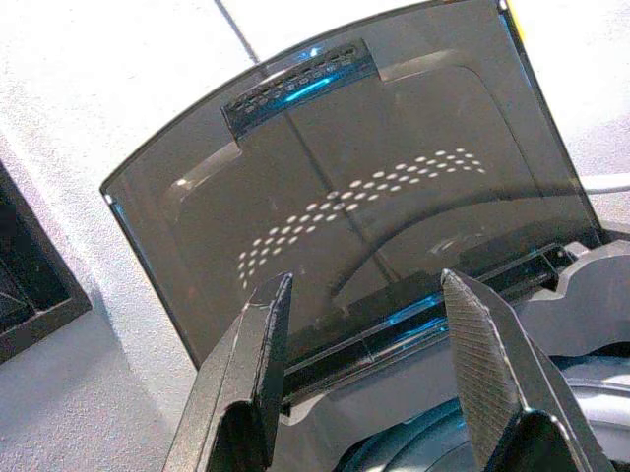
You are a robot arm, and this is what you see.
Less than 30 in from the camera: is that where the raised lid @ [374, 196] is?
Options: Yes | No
Yes
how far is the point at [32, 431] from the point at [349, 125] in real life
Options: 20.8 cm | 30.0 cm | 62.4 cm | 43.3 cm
43.3 cm
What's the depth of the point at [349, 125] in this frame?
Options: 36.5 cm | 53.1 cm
36.5 cm
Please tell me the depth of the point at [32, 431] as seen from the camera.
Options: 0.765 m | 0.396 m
0.396 m
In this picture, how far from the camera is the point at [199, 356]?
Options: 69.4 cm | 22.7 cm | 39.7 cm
39.7 cm
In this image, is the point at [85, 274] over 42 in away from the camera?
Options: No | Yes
No
